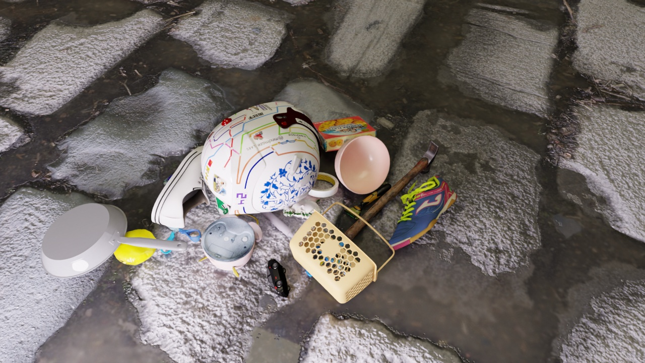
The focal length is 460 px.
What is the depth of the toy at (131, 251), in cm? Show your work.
Edges: (115, 250), (155, 250)
True size ~ 9.1 cm
Size in the image = 155 - 115 = 40 px
Distance from the camera = focal length * true size / size in the image = 460 * 9.1 / 40 = 104.7 cm
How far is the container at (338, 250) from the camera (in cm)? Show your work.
Edges: (310, 216), (375, 281)
True size ~ 20.1 cm
Size in the image = sqrt((375 - 310)**2 + (281 - 216)**2) = 92 px
Distance from the camera = focal length * true size / size in the image = 460 * 20.1 / 92 = 100.5 cm
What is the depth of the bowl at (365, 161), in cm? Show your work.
Edges: (362, 135), (362, 194)
True size ~ 15.0 cm
Size in the image = 194 - 135 = 59 px
Distance from the camera = focal length * true size / size in the image = 460 * 15.0 / 59 = 116.9 cm
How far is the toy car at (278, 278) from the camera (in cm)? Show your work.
Edges: (272, 258), (282, 296)
True size ~ 8.5 cm
Size in the image = sqrt((282 - 272)**2 + (296 - 258)**2) = 39 px
Distance from the camera = focal length * true size / size in the image = 460 * 8.5 / 39 = 100.3 cm
